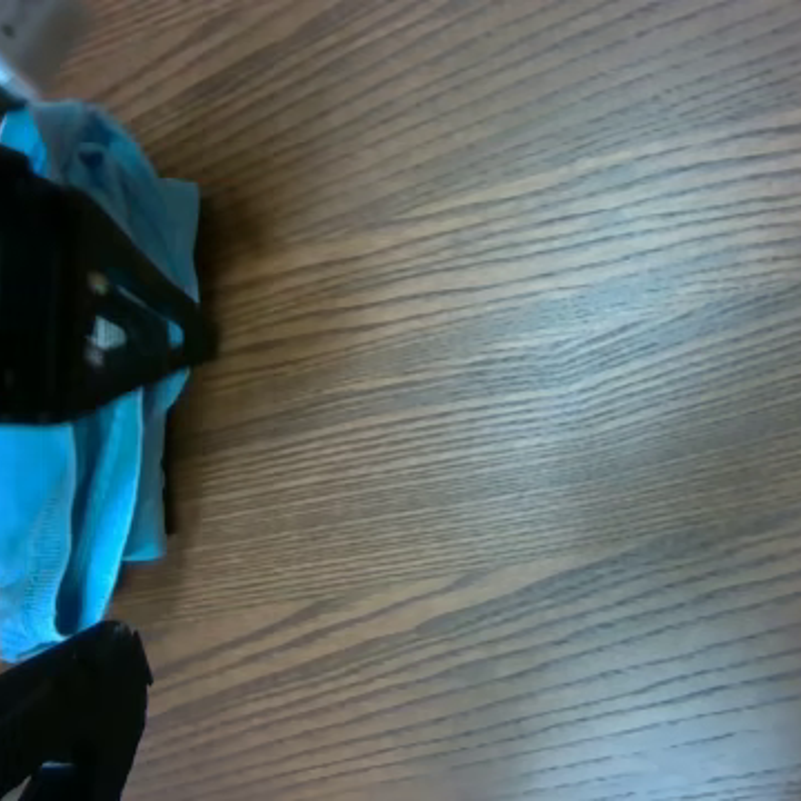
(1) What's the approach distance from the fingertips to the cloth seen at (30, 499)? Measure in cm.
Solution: I'd say 18 cm.
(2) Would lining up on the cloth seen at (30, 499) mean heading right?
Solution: no
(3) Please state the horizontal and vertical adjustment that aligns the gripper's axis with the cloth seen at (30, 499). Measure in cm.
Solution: Move 19 cm to the left and 9 cm down.
